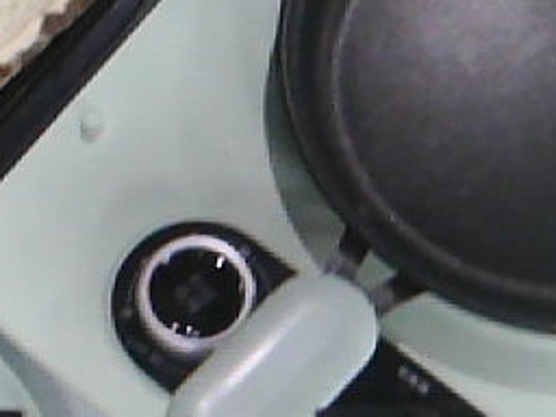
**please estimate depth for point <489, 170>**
32.0 cm

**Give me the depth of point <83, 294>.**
31.0 cm

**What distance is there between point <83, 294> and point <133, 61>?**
7.5 cm

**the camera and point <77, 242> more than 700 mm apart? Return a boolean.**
false

